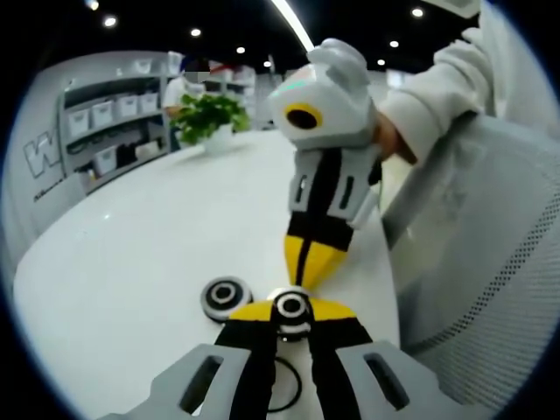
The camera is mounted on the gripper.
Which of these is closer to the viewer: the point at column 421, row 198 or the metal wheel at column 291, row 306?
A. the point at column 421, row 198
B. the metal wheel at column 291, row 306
B
